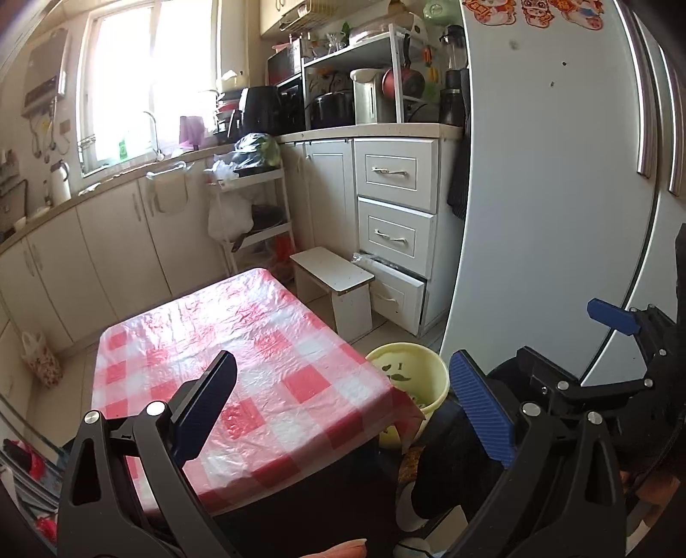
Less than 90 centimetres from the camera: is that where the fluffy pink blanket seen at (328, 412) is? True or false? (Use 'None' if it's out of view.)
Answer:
None
How far is the yellow bin seen at (407, 378) from me, looking through this camera? Round it. Don't use digits. (Use 'None' if it's out of view.)
Answer:
seventy centimetres
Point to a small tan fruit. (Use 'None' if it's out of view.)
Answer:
None
Find a red-and-white checked table and give the pixel. (Use 'None' if it's out of view.)
Answer:
(240, 343)
Depth-wise, the surface at (197, 88) or the surface at (229, 440): which comes first?
Answer:
the surface at (229, 440)
